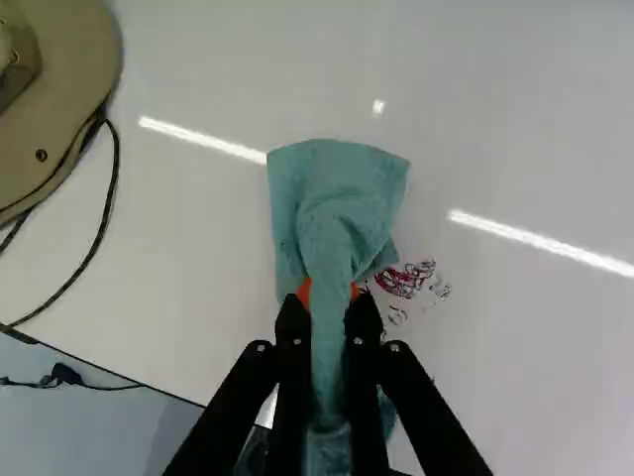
Tell me how far it is between the spot at pixel 62,90 and the spot at pixel 560,365. (in cm) Round it. Just the number. Answer: 53
So how far away from us is the spot at pixel 101,442 in this picture (cm)? Round it. Just the number. Answer: 86
How far into the scene is the spot at pixel 146,301, counting from the camera (cm)? Round it. Just the number. Answer: 21
Estimate how far from the lens the spot at pixel 560,365 is. (in cm) Round it. Just the number. Answer: 20
Depth reading at the spot at pixel 454,316 (cm)? Round it. Just the number. Answer: 20
please estimate depth for the spot at pixel 466,402
(in cm) Round it. Just the number. Answer: 19
